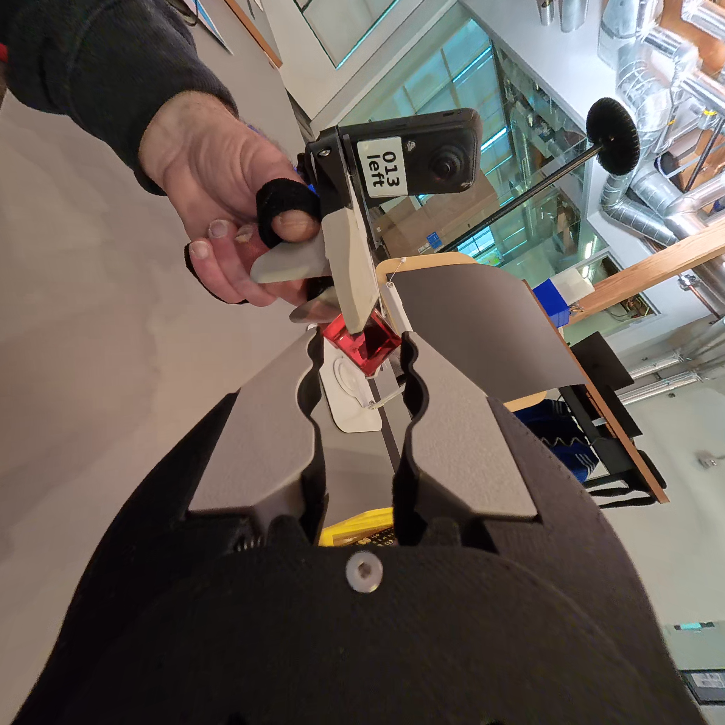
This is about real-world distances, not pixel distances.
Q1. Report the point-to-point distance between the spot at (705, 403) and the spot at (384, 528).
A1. approx. 480.0 centimeters

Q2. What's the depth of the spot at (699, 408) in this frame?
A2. approx. 336.1 centimeters

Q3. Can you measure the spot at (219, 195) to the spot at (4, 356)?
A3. approx. 20.5 centimeters

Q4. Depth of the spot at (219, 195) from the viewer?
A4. approx. 18.6 centimeters

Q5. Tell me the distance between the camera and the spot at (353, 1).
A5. approx. 382.5 centimeters

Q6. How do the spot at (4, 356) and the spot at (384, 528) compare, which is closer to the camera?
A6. the spot at (4, 356)

